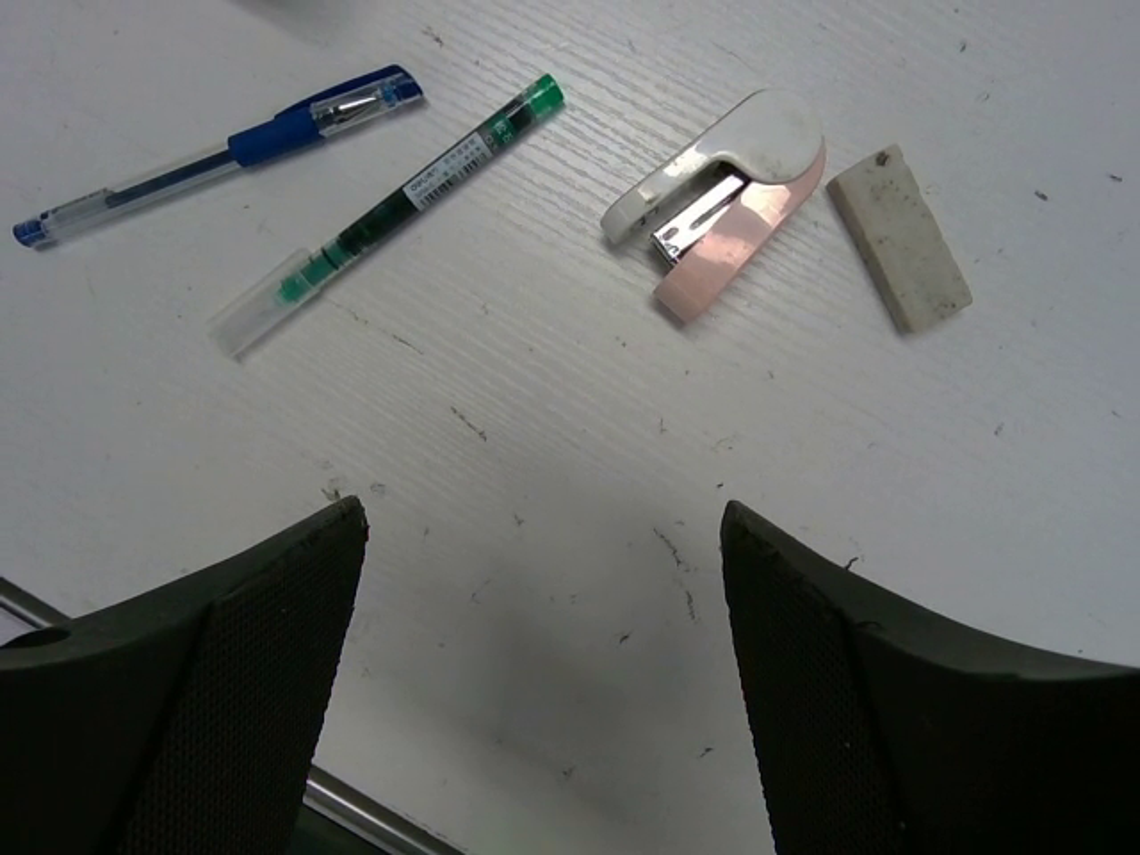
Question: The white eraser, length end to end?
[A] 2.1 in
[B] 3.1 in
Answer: [A] 2.1 in

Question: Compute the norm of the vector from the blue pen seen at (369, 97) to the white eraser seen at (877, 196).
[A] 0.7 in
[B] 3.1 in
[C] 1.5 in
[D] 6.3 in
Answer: [D] 6.3 in

